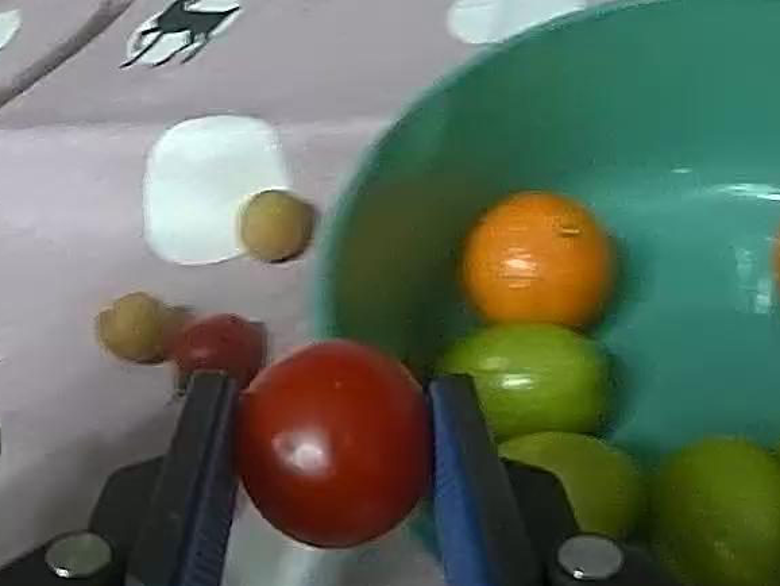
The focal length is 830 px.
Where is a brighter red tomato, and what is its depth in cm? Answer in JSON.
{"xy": [333, 444], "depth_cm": 10.4}
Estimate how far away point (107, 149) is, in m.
0.367
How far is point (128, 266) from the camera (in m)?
0.342
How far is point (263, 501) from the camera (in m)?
0.108
